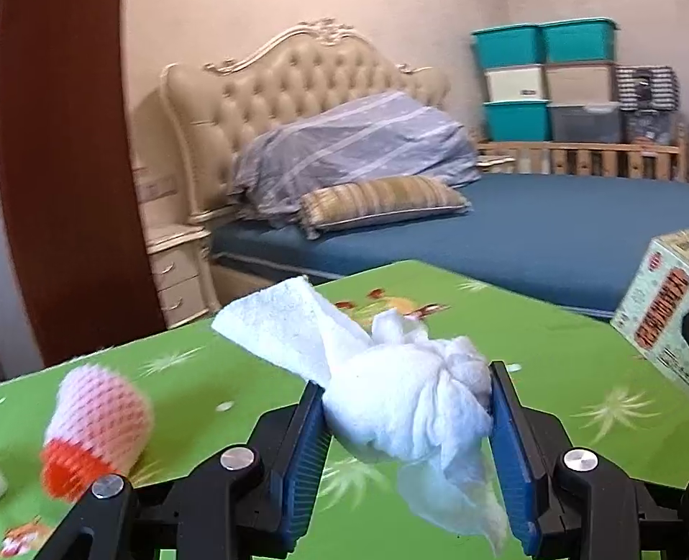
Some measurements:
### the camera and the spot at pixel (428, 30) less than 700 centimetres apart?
yes

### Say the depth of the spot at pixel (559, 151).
Roughly 302 centimetres.

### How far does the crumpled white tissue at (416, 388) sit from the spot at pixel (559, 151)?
They're about 348 centimetres apart.

